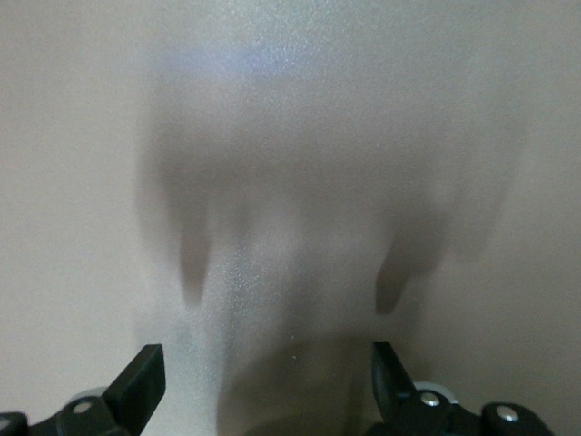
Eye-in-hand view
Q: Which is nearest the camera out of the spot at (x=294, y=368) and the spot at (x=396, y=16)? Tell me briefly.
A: Pretty sure it's the spot at (x=396, y=16).
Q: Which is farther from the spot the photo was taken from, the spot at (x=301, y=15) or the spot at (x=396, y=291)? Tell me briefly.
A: I'd go with the spot at (x=396, y=291).
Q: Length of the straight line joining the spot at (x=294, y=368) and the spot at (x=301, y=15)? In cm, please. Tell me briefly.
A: About 15.9 cm.
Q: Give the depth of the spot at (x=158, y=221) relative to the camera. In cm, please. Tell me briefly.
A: Roughly 15.7 cm.
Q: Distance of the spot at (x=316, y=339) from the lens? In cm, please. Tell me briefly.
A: 17.3 cm from the camera.
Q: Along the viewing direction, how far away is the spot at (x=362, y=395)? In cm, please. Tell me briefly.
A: Close to 18.3 cm.
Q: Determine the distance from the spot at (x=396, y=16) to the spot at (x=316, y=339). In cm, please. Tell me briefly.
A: About 14.3 cm apart.
